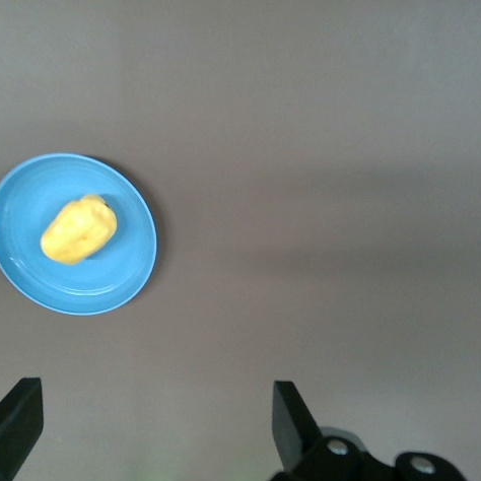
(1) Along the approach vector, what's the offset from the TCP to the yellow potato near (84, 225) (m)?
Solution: 0.263m
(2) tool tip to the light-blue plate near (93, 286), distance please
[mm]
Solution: 348mm
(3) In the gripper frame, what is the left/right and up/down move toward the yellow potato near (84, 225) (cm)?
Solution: 9.6cm left and 5.0cm up
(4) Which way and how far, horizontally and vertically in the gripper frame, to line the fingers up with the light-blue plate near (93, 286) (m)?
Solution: 0.104m left and 0.031m down
